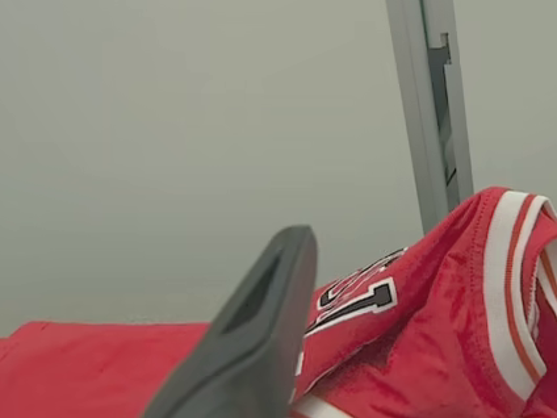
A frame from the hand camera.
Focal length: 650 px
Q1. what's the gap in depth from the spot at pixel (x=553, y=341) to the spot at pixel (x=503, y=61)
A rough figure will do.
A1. By about 16 inches.

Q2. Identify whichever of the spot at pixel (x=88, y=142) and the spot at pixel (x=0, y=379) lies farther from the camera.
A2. The spot at pixel (x=88, y=142) is the more distant one.

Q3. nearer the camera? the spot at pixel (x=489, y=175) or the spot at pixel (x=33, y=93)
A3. Should be the spot at pixel (x=489, y=175).

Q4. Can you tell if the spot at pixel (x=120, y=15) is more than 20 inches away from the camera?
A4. Yes.

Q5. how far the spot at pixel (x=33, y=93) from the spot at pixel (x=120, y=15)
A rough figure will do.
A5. It comes to 6 inches.

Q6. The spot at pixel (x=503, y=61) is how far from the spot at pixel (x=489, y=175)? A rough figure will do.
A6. roughly 5 inches

